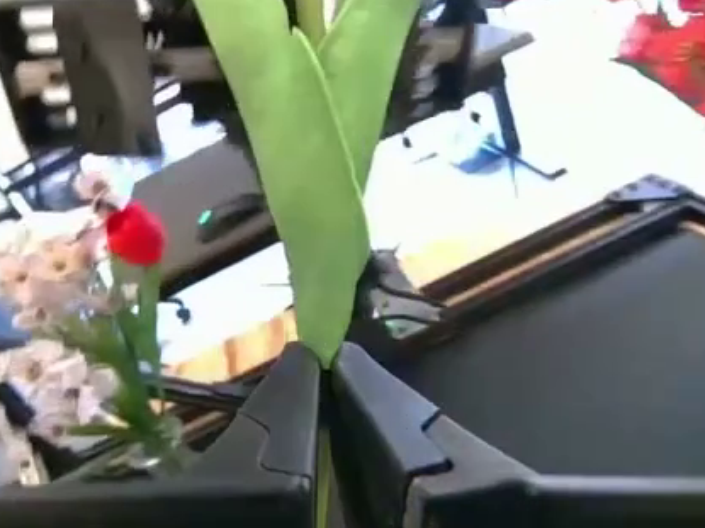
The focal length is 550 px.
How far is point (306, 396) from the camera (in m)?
0.08
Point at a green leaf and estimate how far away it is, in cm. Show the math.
Pixel: (267, 60)
Opposite edges: (258, 165), (344, 137)
Size in the image = √((344 - 258)² + (165 - 137)²) = 90 px
True size ≈ 1.7 cm
Distance from the camera = focal length · true size / size in the image = 550 · 1.7 / 90 = 10.4 cm
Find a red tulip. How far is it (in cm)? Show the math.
Pixel: (131, 224)
Opposite edges: (109, 215), (162, 255)
Size in the image = √((162 - 109)² + (255 - 215)²) = 66 px
True size ≈ 4.3 cm
Distance from the camera = focal length · true size / size in the image = 550 · 4.3 / 66 = 35.8 cm
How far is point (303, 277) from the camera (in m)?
0.10
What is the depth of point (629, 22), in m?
0.31
